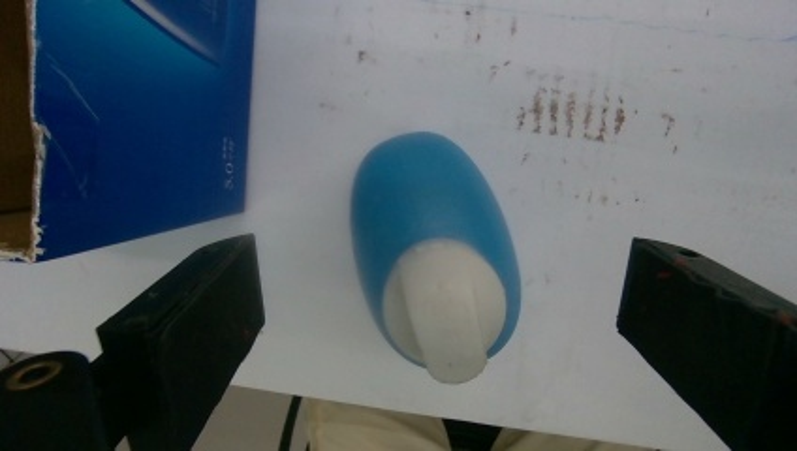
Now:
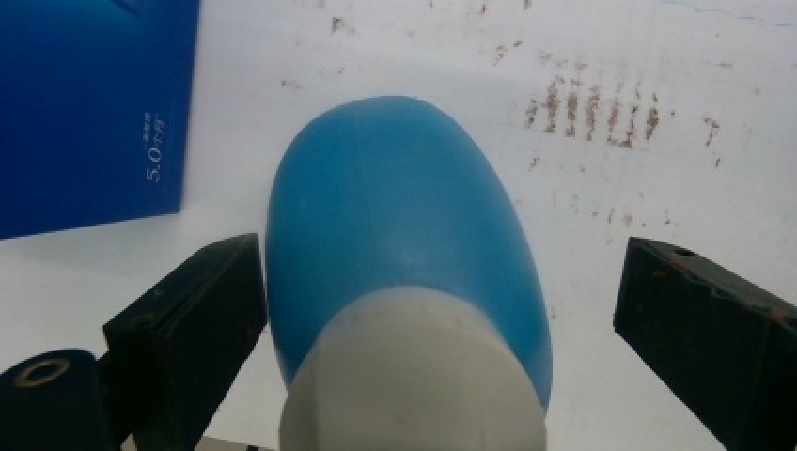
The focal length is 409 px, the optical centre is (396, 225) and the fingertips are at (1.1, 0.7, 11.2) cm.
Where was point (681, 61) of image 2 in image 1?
[640, 69]
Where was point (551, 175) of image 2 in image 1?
[539, 167]
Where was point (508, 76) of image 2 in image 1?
[501, 89]
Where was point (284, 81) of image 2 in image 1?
[322, 104]
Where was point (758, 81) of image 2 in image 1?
[704, 82]
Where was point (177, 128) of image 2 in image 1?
[241, 146]
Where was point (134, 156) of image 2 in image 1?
[212, 171]
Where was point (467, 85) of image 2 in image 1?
[468, 98]
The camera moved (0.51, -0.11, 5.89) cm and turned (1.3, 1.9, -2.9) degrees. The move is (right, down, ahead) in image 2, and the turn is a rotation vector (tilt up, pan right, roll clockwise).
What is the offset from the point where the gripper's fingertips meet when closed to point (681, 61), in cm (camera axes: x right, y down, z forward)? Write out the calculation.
In image 1: (640, 69)
Lens distortion: small
Corrected for the turn = (640, 69) rotated by (-1.3, -1.9, 2.9) degrees = (627, 94)
Shift in x = 627 − 681 = -54 px
Pixels from centre = 627 − 396 = 231 px
Depth = (focal length × move right − pixels from centre × move ahead) / shift = (409 × 0.51 − 231 × 5.89) / (-54) = (208.59 − 1360.59) / (-54) = -1152 / (-54) = 21.3 cm
Right of the camera ≈ 15.0 cm
Down from the camera ≈ -8.7 cm
From the fingertips = (right, down, depth) − fingertips = (15.0, -8.7, 21.3) − (1.1, 0.7, 11.2) = (13.9, -9.4, 10.1) cm
Between the fingers? no
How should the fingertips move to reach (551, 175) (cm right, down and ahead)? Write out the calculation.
In image 1: (539, 167)
Lens distortion: small
Corrected for the turn = (539, 167) rotated by (-1.3, -1.9, 2.9) degrees = (526, 184)
Shift in x = 526 − 551 = -25 px
Pixels from centre = 526 − 396 = 130 px
Depth = (focal length × move right − pixels from centre × move ahead) / shift = (409 × 0.51 − 130 × 5.89) / (-25) = (208.59 − 765.7) / (-25) = -557.11 / (-25) = 22.3 cm
Right of the camera = (x − centre x) × depth / focal length = (551 − 396) × 22.3 / 409 = 8.5 cm
Down from the camera = (y − centre y) × depth / focal length = (175 − 225) × 22.3 / 409 = -2.7 cm
From the fingertips = (right, down, depth) − fingertips = (8.5, -2.7, 22.3) − (1.1, 0.7, 11.2) = (7.4, -3.4, 11.1) cm
Between the fingers? no
